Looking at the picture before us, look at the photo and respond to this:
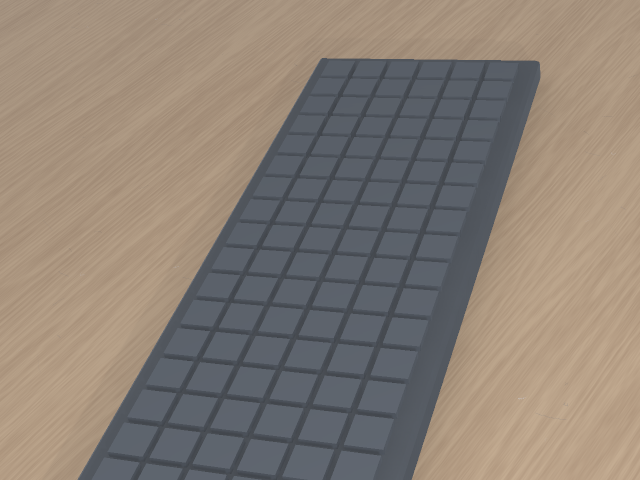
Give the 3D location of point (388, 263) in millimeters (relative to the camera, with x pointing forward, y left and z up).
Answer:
(546, -31, -11)

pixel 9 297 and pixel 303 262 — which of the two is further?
pixel 9 297

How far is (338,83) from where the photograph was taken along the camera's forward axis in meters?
0.677

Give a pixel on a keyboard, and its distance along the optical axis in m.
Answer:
[332, 283], 0.542 m

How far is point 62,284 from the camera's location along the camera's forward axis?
0.604 meters

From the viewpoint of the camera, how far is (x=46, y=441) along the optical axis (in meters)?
0.519

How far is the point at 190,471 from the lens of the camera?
468mm

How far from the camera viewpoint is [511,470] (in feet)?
1.519

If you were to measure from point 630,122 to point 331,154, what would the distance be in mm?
158

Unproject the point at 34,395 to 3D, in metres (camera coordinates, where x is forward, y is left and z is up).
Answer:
(0.543, 0.129, -0.070)

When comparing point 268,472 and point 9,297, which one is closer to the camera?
point 268,472

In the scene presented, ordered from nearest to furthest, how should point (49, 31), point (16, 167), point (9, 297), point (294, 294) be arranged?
point (294, 294)
point (9, 297)
point (16, 167)
point (49, 31)

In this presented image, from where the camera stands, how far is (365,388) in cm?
48.7

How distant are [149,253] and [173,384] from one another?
120 millimetres

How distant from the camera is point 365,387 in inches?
19.35

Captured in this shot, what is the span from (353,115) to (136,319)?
6.63 inches

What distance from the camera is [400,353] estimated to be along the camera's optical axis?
49.9cm

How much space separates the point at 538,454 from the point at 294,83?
324 millimetres
